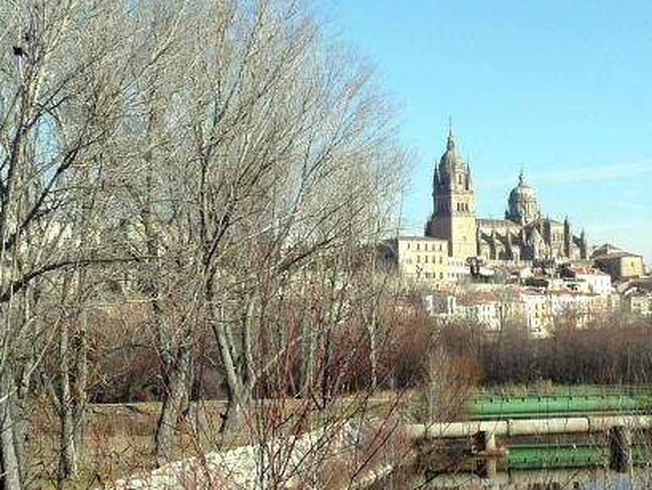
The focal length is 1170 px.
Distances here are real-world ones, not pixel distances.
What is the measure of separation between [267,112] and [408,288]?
11.5 m

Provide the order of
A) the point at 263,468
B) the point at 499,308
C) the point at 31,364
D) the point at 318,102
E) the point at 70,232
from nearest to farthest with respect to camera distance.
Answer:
the point at 263,468 < the point at 31,364 < the point at 70,232 < the point at 318,102 < the point at 499,308

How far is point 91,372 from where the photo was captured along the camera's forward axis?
22302 mm

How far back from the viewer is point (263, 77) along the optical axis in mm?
22794

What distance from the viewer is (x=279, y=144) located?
23.7m

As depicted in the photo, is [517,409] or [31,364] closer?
[31,364]

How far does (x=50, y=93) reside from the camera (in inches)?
640

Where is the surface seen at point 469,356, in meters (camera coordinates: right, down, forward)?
(4.70, 3.62, 38.33)

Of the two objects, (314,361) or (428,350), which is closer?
(314,361)

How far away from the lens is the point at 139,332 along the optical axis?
21447 millimetres

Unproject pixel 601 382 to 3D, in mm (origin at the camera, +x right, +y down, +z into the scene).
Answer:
(9678, 4790, 40895)

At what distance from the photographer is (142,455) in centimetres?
975

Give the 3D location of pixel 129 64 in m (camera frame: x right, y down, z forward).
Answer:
(-2.95, -2.74, 17.84)

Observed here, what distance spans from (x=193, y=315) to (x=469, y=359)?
79.5ft

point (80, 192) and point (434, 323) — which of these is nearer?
point (80, 192)

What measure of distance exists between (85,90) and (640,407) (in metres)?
13.6

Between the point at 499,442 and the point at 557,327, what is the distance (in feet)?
60.8

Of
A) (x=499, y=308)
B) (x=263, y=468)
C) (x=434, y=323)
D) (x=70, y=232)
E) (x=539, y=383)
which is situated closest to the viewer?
(x=263, y=468)

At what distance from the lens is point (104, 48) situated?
55.4 feet

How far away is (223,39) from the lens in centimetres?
2227

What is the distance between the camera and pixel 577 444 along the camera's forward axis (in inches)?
1270

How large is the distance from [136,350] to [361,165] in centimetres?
641

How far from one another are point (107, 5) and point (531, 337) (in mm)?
34708
